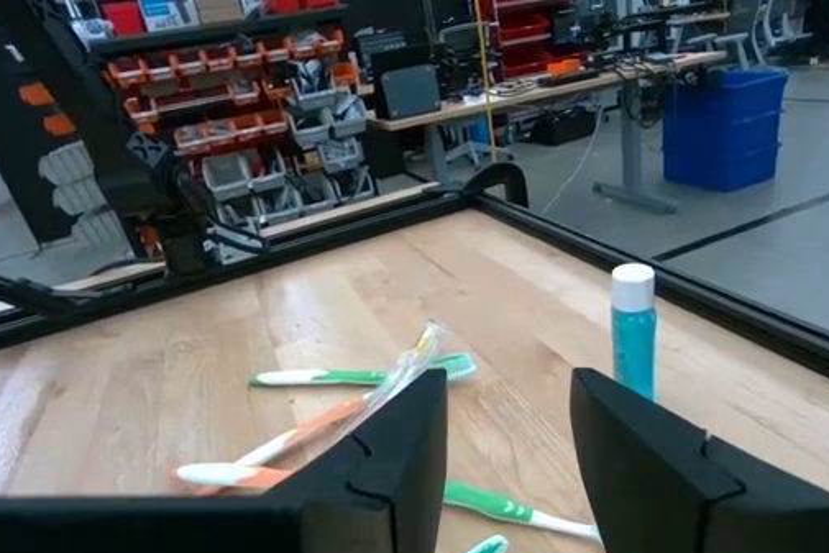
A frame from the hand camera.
(1) With pixel x growing to the right, is the gripper's x-coordinate smaller or larger than the blue bottle at column 631, row 276's in the camera image?
Solution: Smaller.
(2) From which side should air be blown at the blue bottle at column 631, row 276 to move it toward the photo's middle, right or left?
Solution: Right.
